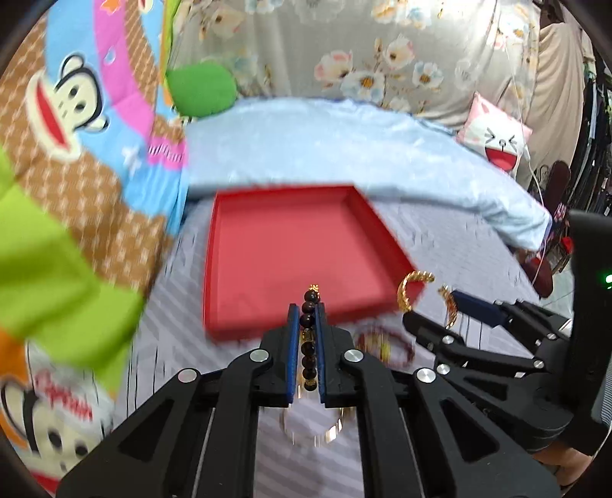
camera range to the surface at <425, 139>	0.811 meters
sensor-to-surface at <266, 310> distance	0.268 meters
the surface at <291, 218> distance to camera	0.398 meters
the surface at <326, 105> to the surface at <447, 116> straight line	0.689 meters
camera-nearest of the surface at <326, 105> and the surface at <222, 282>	the surface at <222, 282>
